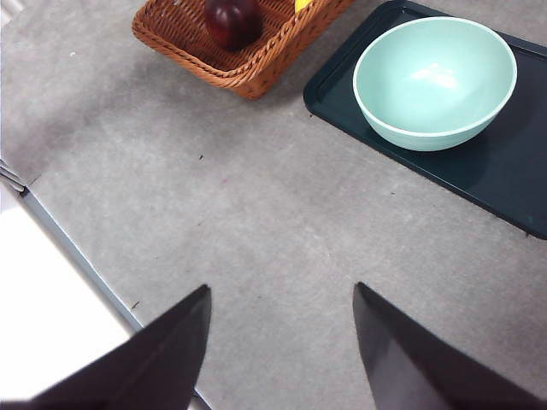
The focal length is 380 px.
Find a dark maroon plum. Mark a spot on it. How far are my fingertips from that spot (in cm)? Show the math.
Where the fingertips would meet: pixel (283, 296), depth ≈ 12.3 cm
Dark maroon plum: pixel (232, 21), depth ≈ 40.4 cm
Forward = object depth - fingertip depth = 40.4 - 12.3 = 28.1 cm
Right of the fingertips ≈ -5.1 cm
Down from the fingertips ≈ -22.0 cm
Distance = √(forward² + right² + down²) = √(28.1² + (-5.1)² + (-22.0)²) = 36.1 cm
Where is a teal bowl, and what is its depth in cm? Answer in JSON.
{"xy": [434, 81], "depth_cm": 36.0}
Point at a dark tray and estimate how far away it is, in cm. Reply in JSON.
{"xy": [513, 170], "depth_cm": 31.1}
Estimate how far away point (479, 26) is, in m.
0.313
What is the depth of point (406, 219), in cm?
31.9
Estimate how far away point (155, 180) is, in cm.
40.7
